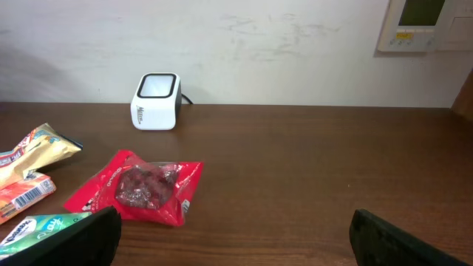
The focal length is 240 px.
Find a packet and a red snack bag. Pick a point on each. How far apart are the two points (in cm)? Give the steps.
Packet: pixel (40, 226), depth ≈ 25.7 cm
Red snack bag: pixel (148, 189), depth ≈ 28.9 cm
Offset across the image ≈ 11.1 cm
Depth offset = 28.9 - 25.7 = 3.2 cm
Distance = sqrt(offset across the image^2 + depth offset^2) = sqrt(11.1^2 + 3.2^2) = 11.6 cm
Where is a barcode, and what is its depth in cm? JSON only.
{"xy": [26, 198], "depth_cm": 30.6}
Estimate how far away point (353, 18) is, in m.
0.517
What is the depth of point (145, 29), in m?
0.539
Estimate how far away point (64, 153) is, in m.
0.350
